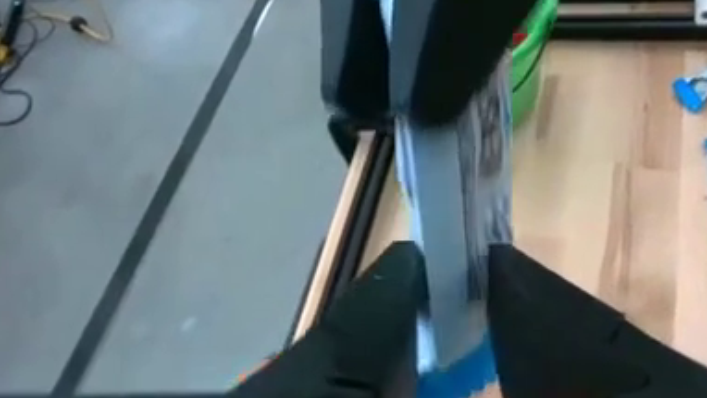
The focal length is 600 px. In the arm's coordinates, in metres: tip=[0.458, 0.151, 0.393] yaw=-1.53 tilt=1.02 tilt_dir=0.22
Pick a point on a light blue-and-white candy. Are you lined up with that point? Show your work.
Light blue-and-white candy: at (454, 178)
Spot straight below the gripper: (455, 269)
Gap right in the image ≈ 0.004 m
Gap up in the image ≈ 0.006 m
Image right, in the arm's axes = (cos(yaw), sin(yaw)) = (cos(-1.53), sin(-1.53)) = (0.041, -0.999)
Image up, in the arm's axes = (-sin(yaw), cos(yaw)) = (0.999, 0.041)
Move = gap right × image right + gap up × image up = 0.004 × (0.041, -0.999) + 0.006 × (0.999, 0.041) = (0.006, -0.004) m
Goal = tip + move = (0.458, 0.151) + (0.006, -0.004) = (0.464, 0.147) m
Distance to move = √(0.006² + (-0.004)²) = 0.007 m
Lined up (within 0.02 m)? 0.007 < 0.02, so yes
